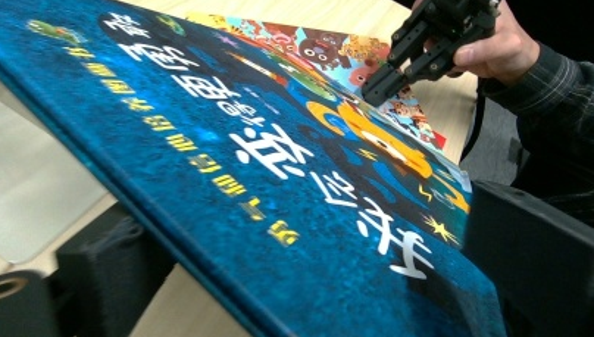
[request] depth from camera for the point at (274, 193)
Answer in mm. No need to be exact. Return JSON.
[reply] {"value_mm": 82}
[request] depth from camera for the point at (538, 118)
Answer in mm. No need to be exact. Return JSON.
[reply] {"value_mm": 379}
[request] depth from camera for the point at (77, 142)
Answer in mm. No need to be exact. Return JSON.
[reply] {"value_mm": 66}
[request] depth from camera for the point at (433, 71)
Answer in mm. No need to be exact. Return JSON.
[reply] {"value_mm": 302}
